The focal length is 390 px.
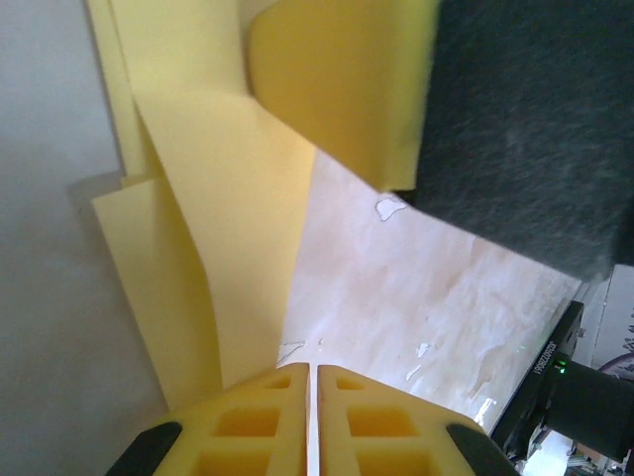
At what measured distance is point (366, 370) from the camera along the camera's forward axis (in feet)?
0.43

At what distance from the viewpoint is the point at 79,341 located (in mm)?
64

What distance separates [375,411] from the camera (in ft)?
0.23

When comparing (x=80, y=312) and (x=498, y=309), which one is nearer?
(x=80, y=312)

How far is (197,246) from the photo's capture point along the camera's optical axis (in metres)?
0.08

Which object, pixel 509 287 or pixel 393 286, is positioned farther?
pixel 509 287

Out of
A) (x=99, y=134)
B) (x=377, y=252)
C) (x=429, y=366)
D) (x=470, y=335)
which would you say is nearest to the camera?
(x=99, y=134)

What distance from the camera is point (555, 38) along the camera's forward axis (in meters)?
0.04

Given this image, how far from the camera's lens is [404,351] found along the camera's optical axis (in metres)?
0.15

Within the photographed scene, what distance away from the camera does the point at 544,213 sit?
0.05 m

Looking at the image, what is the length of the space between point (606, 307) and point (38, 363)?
28.10 inches

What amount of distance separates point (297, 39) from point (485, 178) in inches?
1.39

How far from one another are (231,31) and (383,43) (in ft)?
0.11

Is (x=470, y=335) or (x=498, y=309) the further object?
(x=498, y=309)

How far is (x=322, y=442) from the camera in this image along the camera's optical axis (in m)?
0.06

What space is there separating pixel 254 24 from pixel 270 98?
13 mm

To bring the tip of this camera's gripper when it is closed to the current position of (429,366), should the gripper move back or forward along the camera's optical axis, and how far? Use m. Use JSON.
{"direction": "forward", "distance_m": 0.077}

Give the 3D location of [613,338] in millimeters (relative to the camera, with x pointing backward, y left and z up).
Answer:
(-590, -465, -149)

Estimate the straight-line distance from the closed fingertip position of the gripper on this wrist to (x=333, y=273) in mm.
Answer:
30

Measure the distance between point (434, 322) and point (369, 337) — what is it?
0.05 metres

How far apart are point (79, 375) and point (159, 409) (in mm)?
19

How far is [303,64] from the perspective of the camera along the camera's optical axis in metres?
0.06

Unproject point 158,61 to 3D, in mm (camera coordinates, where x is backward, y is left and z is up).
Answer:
(-63, 25, 29)

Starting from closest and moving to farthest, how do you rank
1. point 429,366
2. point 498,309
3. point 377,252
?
point 377,252 → point 429,366 → point 498,309

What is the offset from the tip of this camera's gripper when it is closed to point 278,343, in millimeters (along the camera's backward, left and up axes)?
(-4, 9, 9)

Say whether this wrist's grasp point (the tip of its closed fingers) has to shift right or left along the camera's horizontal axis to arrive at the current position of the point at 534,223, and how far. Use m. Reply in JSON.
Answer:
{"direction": "right", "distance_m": 0.031}

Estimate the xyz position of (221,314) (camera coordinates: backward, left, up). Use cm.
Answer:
(-8.3, 1.9, -1.6)
